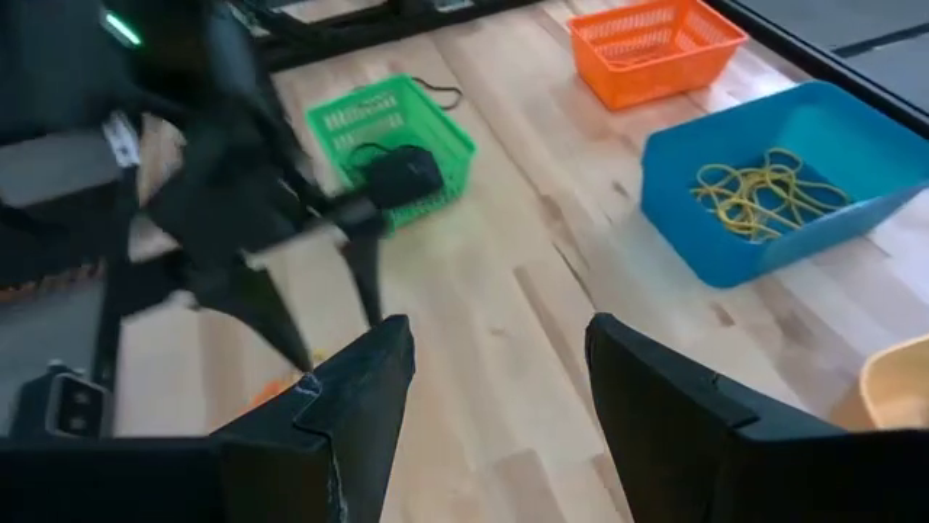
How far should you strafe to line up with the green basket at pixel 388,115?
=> 9 cm to the left or so.
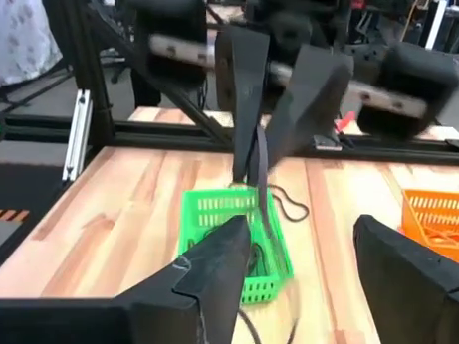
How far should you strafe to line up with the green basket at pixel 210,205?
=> 10 cm to the left or so.
